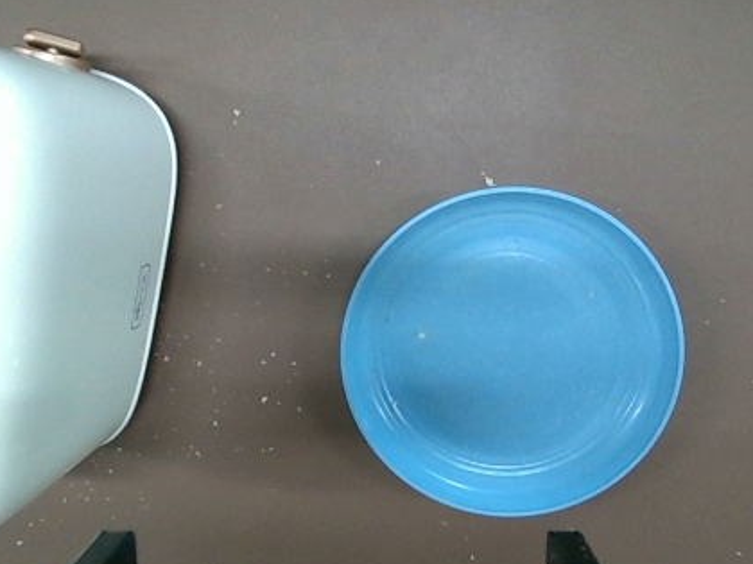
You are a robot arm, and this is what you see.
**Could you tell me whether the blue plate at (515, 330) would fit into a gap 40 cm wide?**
Yes.

